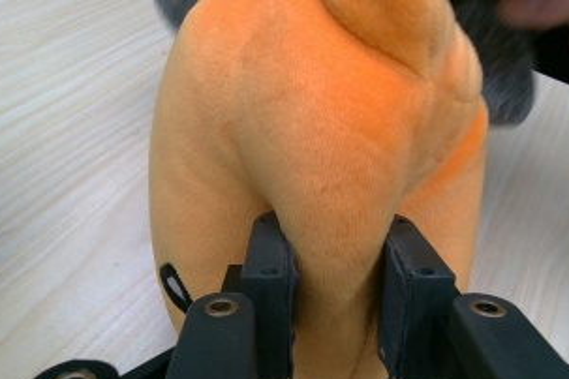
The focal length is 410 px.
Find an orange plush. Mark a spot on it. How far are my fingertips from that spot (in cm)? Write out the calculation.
Where the fingertips would meet: at (329, 252), depth ≈ 11.4 cm
Orange plush: at (320, 121), depth ≈ 8.5 cm
Ahead = object depth − fingertip depth = 8.5 − 11.4 = -2.9 cm
Right of the fingertips ≈ -0.4 cm
Down from the fingertips ≈ -2.9 cm
Total distance = √(ahead² + right² + down²) = √((-2.9)² + (-0.4)² + (-2.9)²) = 4.1 cm
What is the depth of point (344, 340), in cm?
9.6
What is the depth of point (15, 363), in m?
0.152
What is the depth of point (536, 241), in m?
0.218
